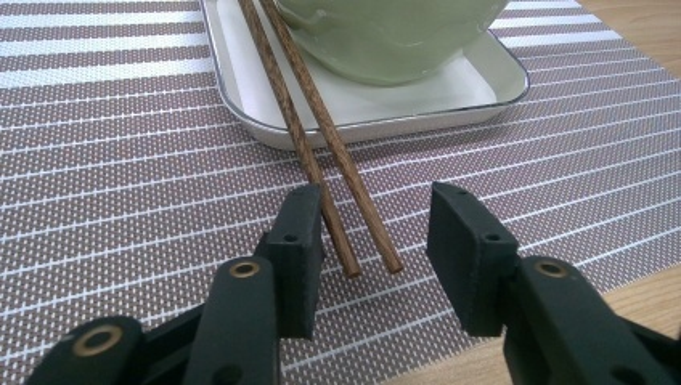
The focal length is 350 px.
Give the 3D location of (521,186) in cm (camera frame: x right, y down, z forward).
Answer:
(8.3, -0.2, 15.7)

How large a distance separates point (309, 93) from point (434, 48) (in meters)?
0.058

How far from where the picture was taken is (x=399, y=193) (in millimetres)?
145

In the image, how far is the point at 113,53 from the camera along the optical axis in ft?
0.548

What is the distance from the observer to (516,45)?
0.230m

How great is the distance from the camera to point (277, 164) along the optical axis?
0.144m

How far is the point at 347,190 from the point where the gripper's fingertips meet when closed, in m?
0.031

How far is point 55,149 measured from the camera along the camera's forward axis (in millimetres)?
132

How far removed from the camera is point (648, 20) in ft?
0.942

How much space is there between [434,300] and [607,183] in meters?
0.116

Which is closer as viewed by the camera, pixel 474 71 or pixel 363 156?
pixel 363 156

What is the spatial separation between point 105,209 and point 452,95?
165mm

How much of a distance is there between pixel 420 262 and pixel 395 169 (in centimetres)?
4.3

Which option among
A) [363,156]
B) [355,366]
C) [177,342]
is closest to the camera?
[177,342]

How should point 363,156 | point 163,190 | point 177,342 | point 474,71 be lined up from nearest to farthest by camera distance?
point 177,342
point 163,190
point 363,156
point 474,71

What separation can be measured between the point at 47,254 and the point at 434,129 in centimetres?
15.9

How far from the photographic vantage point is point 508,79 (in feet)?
0.602

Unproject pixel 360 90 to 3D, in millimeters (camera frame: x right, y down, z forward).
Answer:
(11, -50, 174)

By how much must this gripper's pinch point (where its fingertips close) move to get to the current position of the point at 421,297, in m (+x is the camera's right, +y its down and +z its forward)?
(0.018, 0.030, 0.008)

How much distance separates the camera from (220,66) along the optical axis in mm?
144

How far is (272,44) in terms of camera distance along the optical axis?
183mm

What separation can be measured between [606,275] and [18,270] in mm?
208

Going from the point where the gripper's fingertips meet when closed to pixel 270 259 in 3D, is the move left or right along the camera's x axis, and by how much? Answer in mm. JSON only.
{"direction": "left", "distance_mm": 25}

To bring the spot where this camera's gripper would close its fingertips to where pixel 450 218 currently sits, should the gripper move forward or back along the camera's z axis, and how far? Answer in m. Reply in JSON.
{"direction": "back", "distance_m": 0.026}

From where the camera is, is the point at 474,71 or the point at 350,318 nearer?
the point at 350,318

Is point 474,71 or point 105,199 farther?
point 474,71

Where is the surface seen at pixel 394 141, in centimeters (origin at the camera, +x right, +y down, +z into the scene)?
(2.5, -2.3, 16.1)
